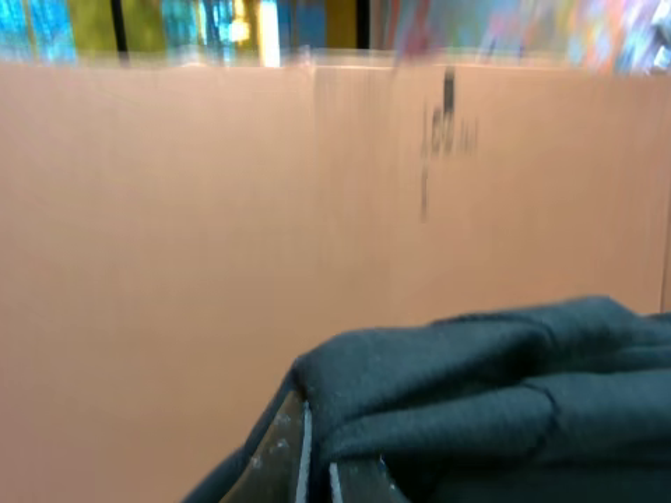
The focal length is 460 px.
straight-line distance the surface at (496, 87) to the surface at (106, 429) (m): 0.810
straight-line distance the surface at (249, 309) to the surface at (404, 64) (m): 0.437
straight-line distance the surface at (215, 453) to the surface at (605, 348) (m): 0.694
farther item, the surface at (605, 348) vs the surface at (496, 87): surface at (496, 87)
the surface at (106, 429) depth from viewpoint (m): 0.636
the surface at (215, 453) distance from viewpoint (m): 0.710
